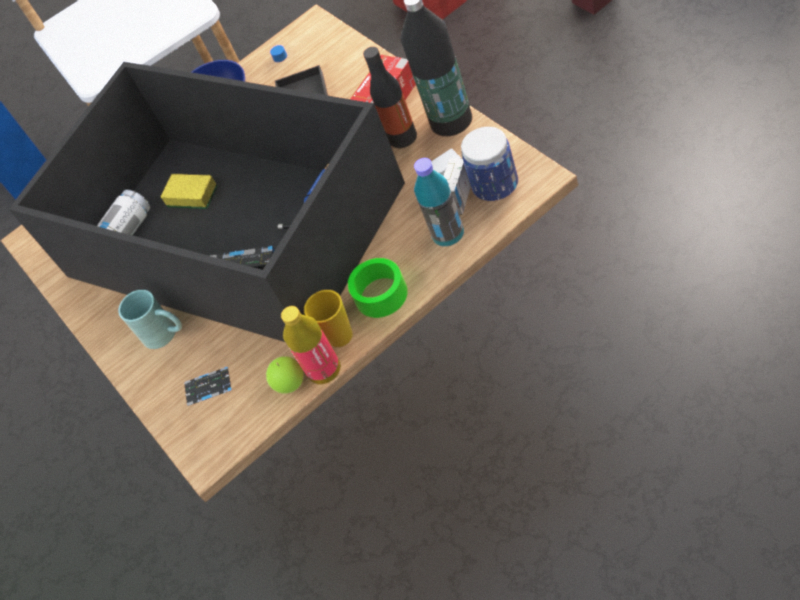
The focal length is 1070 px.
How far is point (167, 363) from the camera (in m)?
1.980
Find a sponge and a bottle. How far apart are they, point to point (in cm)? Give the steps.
Sponge: pixel (189, 191), depth: about 217.6 cm
Bottle: pixel (310, 346), depth: about 177.1 cm
Difference in the image plane: about 41.0 cm
Depth difference = 217.6 - 177.1 = 40.5 cm
Distance = sqrt(difference in the image plane^2 + depth difference^2) = sqrt(41.0^2 + 40.5^2) = 57.6 cm
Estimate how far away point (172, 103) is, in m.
2.206
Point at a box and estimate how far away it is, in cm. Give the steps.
Location: (458, 182)
Opposite edges: (450, 158), (465, 204)
Span in the image = sqrt((465 - 450)^2 + (204 - 158)^2) = 48 px
Physical span: about 9.2 cm
Depth = focal length * physical span / span in the image = 1070 * 9.2 / 48 = 205.1 cm
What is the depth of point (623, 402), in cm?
239.2
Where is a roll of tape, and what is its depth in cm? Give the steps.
Location: (382, 301)
Opposite edges: (365, 261), (391, 313)
Span in the image = sqrt((391 - 365)^2 + (313 - 261)^2) = 58 px
Physical span: about 10.9 cm
Depth = focal length * physical span / span in the image = 1070 * 10.9 / 58 = 201.1 cm
